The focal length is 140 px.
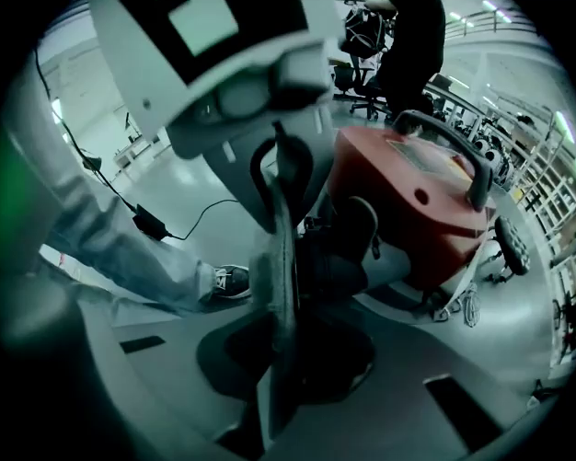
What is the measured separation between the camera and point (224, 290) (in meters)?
0.414

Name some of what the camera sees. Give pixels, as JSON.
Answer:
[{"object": "dust bag", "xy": [276, 260]}, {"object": "red vacuum cleaner", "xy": [415, 201]}]

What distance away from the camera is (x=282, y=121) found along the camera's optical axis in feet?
0.292

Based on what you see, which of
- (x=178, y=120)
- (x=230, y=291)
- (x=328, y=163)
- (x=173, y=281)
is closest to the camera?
(x=178, y=120)

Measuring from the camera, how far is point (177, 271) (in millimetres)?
323

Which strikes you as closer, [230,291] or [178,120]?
[178,120]

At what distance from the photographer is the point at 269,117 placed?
0.084 meters

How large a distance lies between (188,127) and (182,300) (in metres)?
0.454

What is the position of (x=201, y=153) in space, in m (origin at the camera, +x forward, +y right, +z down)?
(0.085, -0.064, -0.057)

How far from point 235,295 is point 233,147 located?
0.461m

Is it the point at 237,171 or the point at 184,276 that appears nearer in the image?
the point at 237,171

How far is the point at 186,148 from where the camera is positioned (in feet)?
0.260

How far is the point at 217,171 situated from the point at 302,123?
77 millimetres

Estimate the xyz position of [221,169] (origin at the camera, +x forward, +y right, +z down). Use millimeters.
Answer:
(96, -51, -47)

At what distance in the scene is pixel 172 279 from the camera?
0.997ft

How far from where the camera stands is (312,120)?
0.094 metres

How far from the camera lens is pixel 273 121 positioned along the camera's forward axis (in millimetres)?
89

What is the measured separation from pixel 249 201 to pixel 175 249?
40.4 cm
